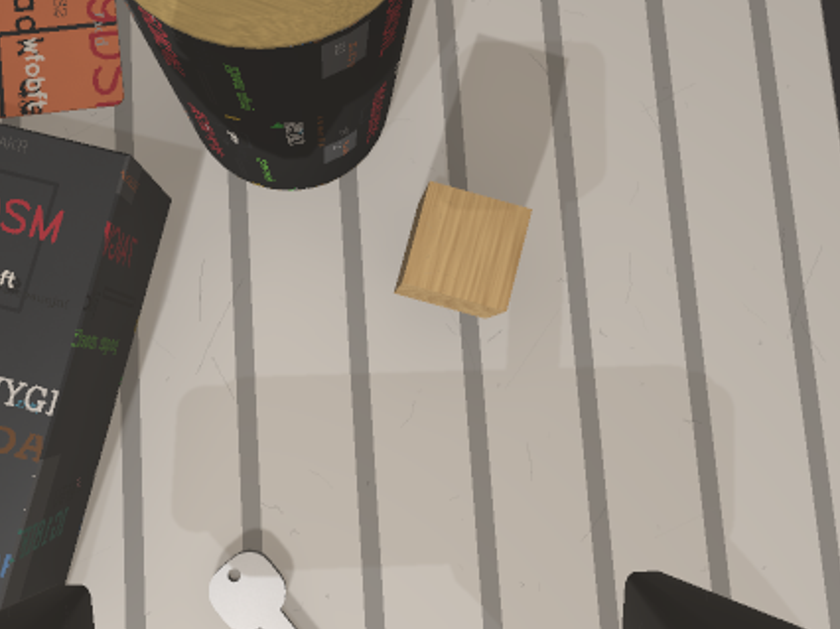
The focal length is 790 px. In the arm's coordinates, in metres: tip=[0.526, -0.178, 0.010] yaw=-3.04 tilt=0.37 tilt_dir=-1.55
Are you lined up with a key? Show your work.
Key: at (263, 610)
Where the gripper would land: (347, 515)
Offset right in the picture ~ -0.026 m
Offset up in the picture ~ -0.027 m
Picture right, in the arm's axes = (cos(yaw), sin(yaw)) = (cos(-3.04), sin(-3.04)) = (-0.995, -0.101)
Picture up, in the arm's axes = (-sin(yaw), cos(yaw)) = (0.101, -0.995)
Move = offset right * picture right + offset up * picture up = -0.026 * (-0.995, -0.101) + (-0.027) * (0.101, -0.995) = (0.023, 0.029) m
Target = tip + move = (0.526, -0.178) + (0.023, 0.029) = (0.549, -0.149) m
Length of the move = sqrt(0.023**2 + 0.029**2) = 0.037 m
Lined up (within 0.02 m)? 0.037 >= 0.02, so no
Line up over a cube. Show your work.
Cube: at (464, 251)
Where the gripper would land: (347, 515)
Offset right in the picture ~ 0.035 m
Offset up in the picture ~ 0.078 m
Picture right, in the arm's axes = (cos(yaw), sin(yaw)) = (cos(-3.04), sin(-3.04)) = (-0.995, -0.101)
Picture up, in the arm's axes = (-sin(yaw), cos(yaw)) = (0.101, -0.995)
Move = offset right * picture right + offset up * picture up = 0.035 * (-0.995, -0.101) + 0.078 * (0.101, -0.995) = (-0.027, -0.081) m
Target = tip + move = (0.526, -0.178) + (-0.027, -0.081) = (0.499, -0.259) m
Length of the move = sqrt((-0.027)**2 + (-0.081)**2) = 0.085 m
Already lined up (within 0.02 m)? 0.085 >= 0.02, so no
